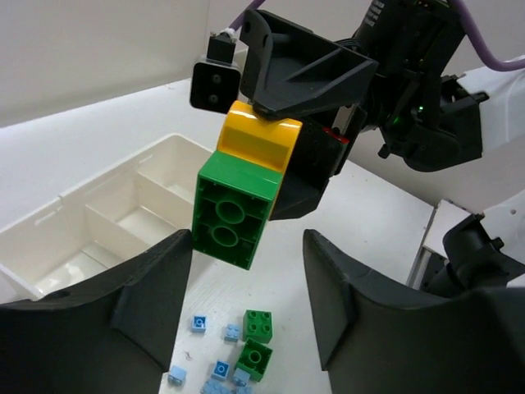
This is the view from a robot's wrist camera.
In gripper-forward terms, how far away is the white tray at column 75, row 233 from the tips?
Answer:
13.5 centimeters
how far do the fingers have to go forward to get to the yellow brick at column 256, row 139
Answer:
2.3 centimeters
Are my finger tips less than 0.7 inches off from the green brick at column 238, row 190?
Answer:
No
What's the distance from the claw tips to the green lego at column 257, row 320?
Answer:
26.2 centimeters
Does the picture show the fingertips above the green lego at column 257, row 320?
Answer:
Yes
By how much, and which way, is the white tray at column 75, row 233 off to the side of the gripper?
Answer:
Left: 22.5 centimeters
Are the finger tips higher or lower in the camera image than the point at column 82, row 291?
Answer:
Higher
